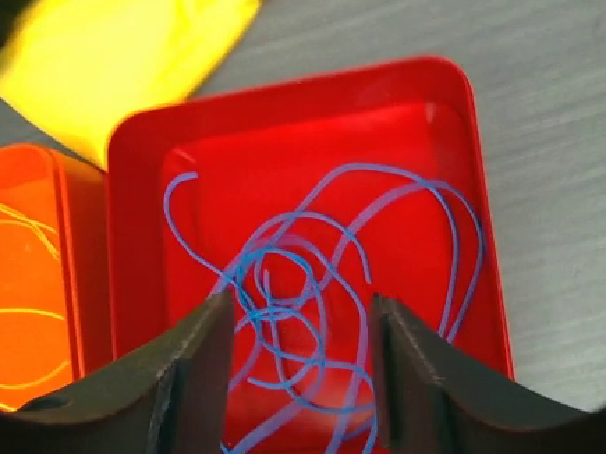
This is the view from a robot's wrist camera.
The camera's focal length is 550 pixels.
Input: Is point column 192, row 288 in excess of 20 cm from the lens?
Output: Yep
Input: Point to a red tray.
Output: column 453, row 80
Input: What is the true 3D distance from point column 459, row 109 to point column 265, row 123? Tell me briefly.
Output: Close to 10.6 cm.
